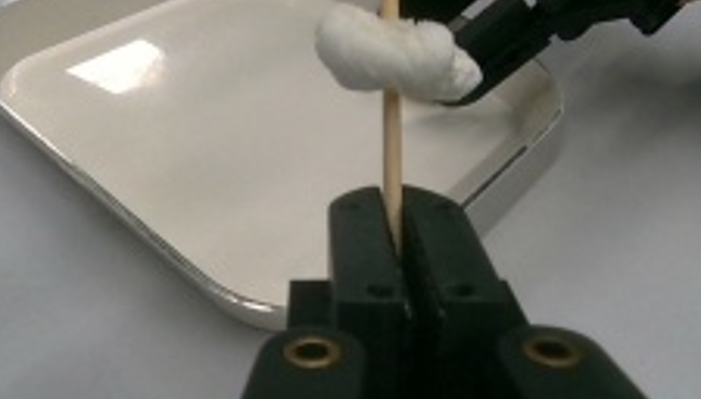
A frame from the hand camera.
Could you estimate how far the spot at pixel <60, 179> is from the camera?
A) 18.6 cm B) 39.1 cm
A
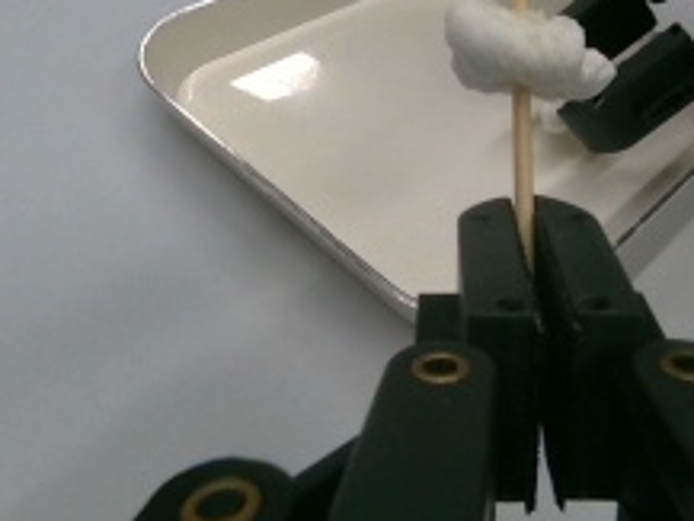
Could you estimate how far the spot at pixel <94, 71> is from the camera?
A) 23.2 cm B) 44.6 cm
A
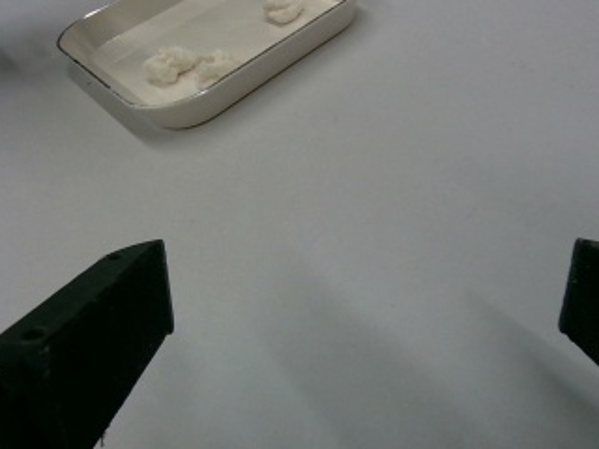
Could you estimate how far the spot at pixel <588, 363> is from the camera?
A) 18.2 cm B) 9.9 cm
B
